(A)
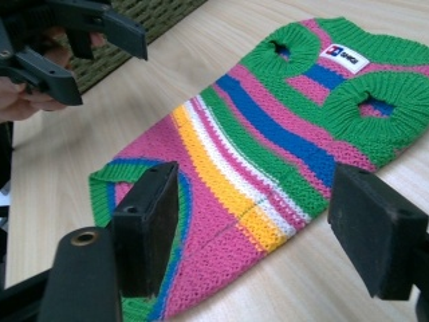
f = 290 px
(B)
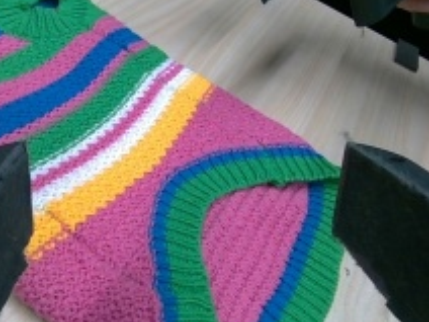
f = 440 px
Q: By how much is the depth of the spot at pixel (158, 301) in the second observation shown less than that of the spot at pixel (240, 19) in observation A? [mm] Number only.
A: 173
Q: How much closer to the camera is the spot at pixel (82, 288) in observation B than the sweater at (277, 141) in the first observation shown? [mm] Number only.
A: 47
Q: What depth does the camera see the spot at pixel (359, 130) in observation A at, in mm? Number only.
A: 171
